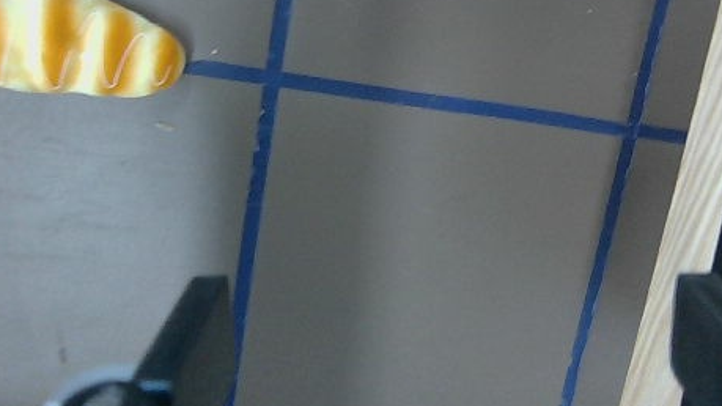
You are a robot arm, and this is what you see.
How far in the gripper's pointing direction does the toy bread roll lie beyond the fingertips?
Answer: 21.7 cm
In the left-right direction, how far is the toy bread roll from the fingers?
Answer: left by 20.4 cm
